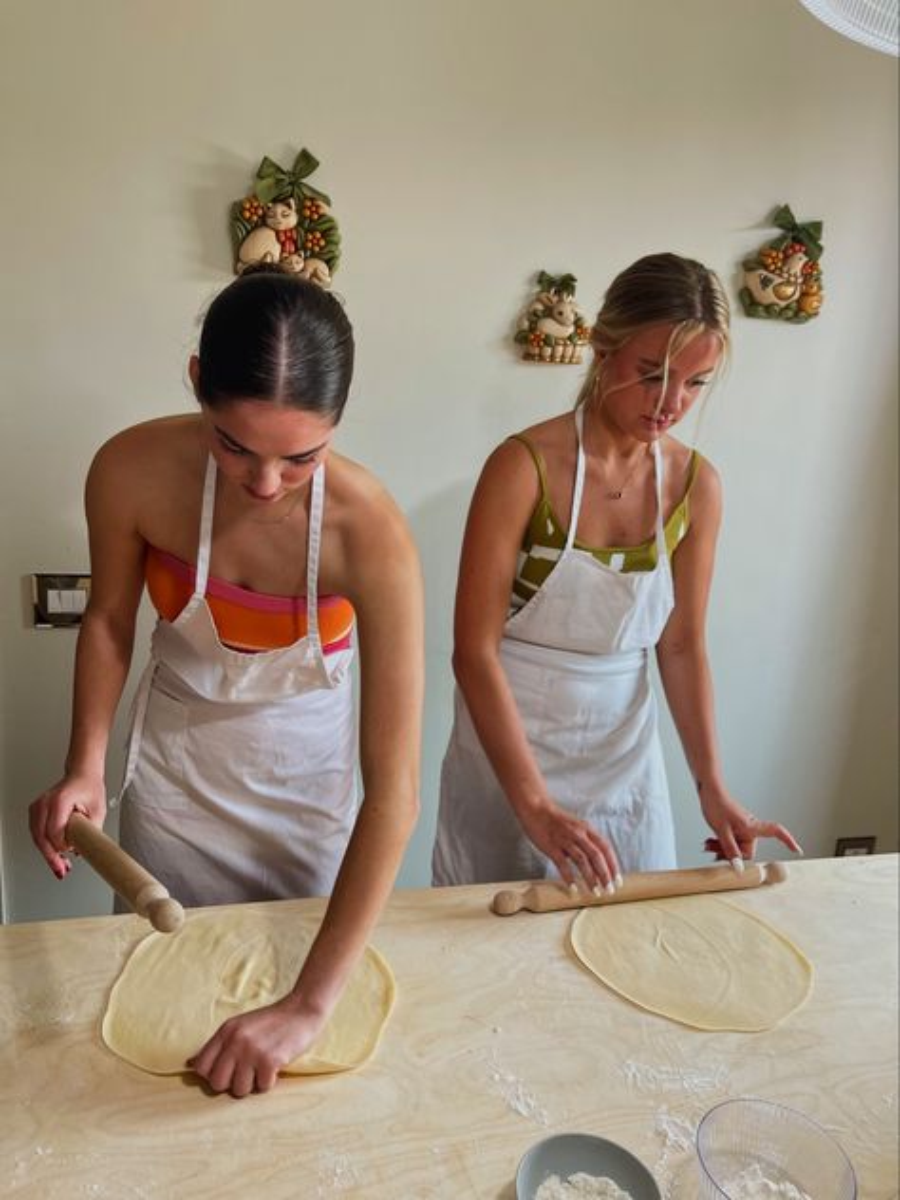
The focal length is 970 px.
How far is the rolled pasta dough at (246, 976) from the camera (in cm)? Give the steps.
Edges: (109, 990), (396, 990)
Real size: about 29.1 cm
Size in the image = 396 - 109 = 287 px
Distance from the camera = focal length * real size / size in the image = 970 * 29.1 / 287 = 98.4 cm
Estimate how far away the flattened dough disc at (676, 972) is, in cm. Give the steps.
Edges: (579, 964), (812, 964)
Real size: about 26.5 cm
Size in the image = 812 - 579 = 233 px
Distance from the camera = focal length * real size / size in the image = 970 * 26.5 / 233 = 110.3 cm
